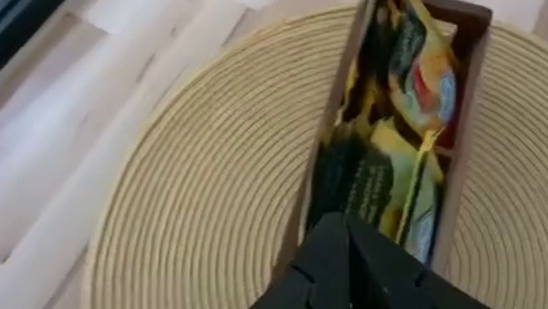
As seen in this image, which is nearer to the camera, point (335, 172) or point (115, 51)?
point (335, 172)

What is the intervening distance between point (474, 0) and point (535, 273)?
0.196m

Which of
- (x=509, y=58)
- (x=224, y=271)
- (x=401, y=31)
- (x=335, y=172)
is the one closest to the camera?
(x=335, y=172)

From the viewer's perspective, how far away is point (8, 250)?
0.270 metres

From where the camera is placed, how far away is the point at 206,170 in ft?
0.902

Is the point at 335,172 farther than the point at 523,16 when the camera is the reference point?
No

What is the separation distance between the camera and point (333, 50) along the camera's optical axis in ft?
0.969

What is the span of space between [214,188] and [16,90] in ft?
0.530

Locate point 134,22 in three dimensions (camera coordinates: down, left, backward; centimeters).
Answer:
(-9.7, 10.2, -32.1)

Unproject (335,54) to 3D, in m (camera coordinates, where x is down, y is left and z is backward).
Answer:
(-0.070, -0.043, -0.294)

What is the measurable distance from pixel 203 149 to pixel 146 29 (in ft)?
0.351

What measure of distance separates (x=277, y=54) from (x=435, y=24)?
113mm

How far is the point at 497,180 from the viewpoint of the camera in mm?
252

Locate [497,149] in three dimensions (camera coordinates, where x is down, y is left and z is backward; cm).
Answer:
(-0.3, -14.4, -25.8)

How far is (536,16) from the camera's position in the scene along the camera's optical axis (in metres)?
0.290

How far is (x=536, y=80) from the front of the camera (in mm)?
271

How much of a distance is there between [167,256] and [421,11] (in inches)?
7.87

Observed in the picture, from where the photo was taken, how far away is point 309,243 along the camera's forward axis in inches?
3.40

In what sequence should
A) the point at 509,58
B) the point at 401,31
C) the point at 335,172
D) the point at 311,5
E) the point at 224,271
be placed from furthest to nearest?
the point at 311,5 > the point at 509,58 > the point at 224,271 > the point at 401,31 > the point at 335,172

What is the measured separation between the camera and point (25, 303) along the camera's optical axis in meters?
0.258

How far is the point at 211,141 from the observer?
280 mm

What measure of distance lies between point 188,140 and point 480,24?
19.0cm

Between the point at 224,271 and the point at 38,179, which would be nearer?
the point at 224,271
